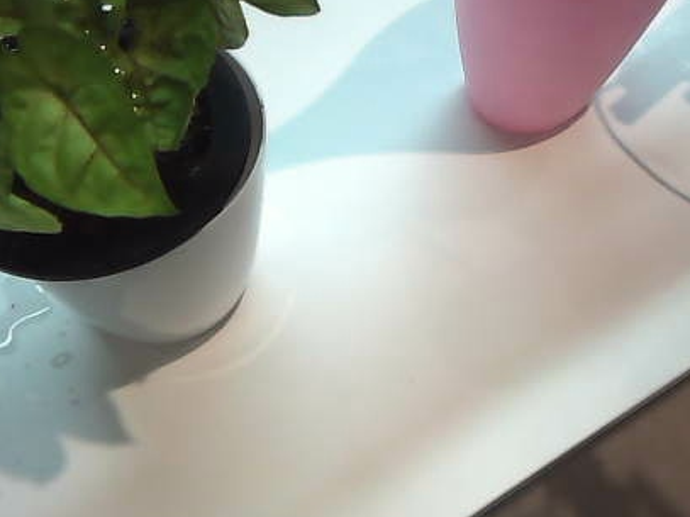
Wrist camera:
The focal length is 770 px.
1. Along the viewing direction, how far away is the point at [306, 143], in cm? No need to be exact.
49 cm.
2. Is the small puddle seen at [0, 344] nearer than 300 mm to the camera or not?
No.
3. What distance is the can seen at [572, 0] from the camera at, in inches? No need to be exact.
15 in.
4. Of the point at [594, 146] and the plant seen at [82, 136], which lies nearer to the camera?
The plant seen at [82, 136].
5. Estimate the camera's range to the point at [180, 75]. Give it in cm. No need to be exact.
26 cm.
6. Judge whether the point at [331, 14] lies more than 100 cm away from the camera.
No.
